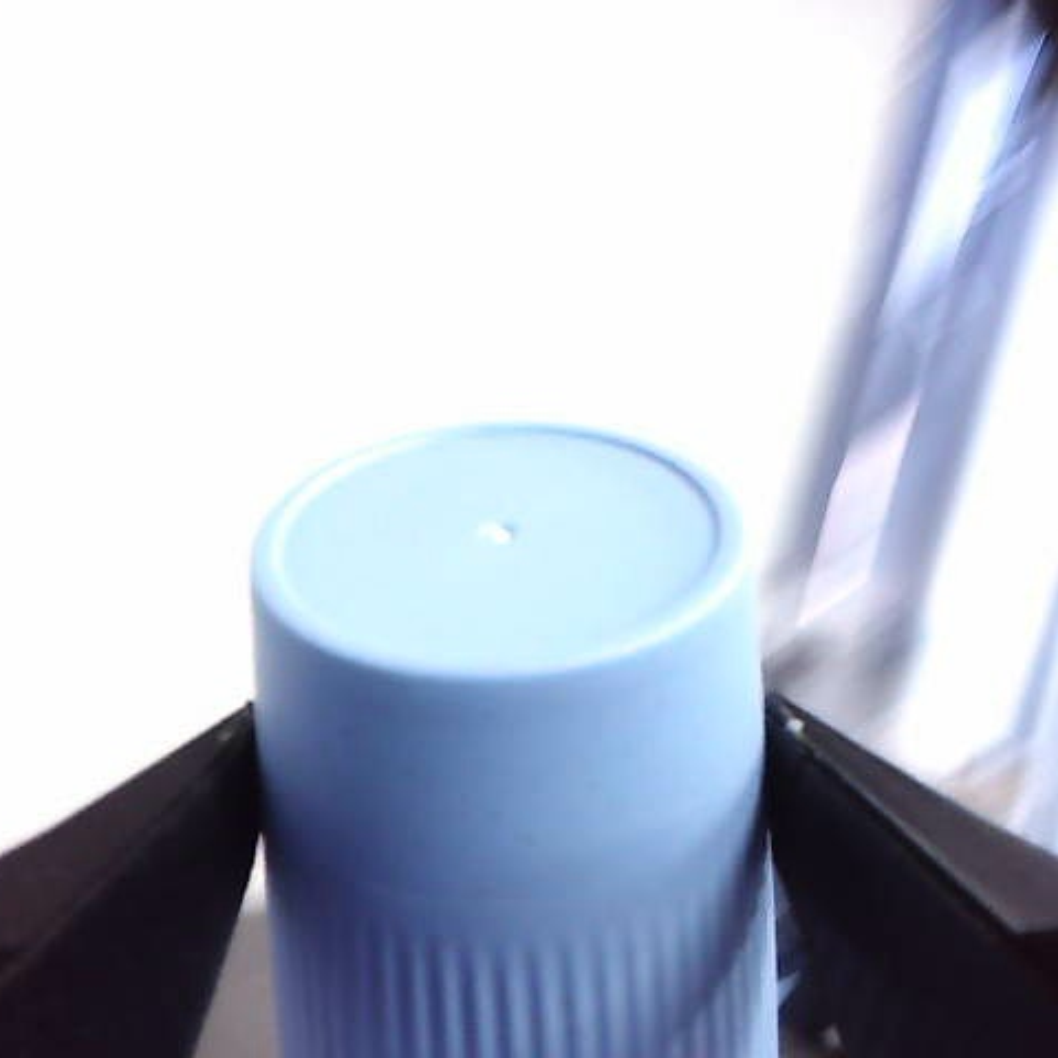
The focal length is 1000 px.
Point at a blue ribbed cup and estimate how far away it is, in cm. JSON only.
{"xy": [508, 662], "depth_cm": 9.0}
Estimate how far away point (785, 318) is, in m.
0.871
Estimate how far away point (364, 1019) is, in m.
0.105
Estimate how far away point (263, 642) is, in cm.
10.2
